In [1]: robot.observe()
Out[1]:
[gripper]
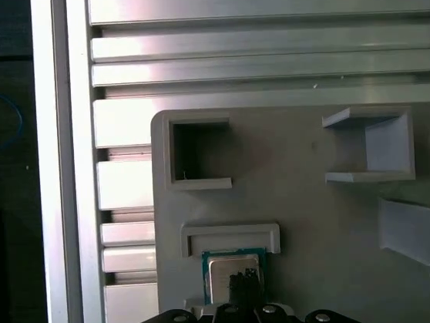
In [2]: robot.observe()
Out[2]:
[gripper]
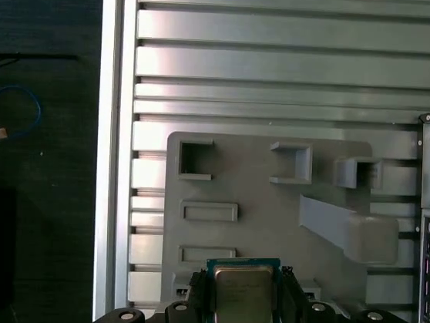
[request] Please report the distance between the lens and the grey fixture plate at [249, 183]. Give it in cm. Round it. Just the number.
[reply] 32
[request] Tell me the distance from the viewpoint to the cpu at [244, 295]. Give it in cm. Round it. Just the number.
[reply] 14
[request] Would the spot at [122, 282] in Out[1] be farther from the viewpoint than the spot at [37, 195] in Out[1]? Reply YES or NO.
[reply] NO
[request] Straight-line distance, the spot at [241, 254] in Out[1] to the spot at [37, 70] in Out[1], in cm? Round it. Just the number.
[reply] 17
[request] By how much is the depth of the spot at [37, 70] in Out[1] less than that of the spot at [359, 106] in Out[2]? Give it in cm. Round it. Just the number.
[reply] 13
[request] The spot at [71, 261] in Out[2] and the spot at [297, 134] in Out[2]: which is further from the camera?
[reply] spot at [71, 261] in Out[2]
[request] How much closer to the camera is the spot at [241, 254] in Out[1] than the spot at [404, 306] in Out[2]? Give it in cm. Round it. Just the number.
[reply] 15
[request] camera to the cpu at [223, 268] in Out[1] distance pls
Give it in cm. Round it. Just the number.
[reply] 17
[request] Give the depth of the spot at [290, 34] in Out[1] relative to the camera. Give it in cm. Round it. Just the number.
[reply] 20
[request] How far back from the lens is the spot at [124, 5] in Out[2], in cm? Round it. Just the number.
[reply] 33
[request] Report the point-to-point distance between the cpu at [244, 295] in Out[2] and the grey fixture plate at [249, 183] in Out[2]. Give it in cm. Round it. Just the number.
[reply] 18
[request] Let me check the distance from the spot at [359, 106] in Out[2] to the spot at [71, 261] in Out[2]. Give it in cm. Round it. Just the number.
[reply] 117
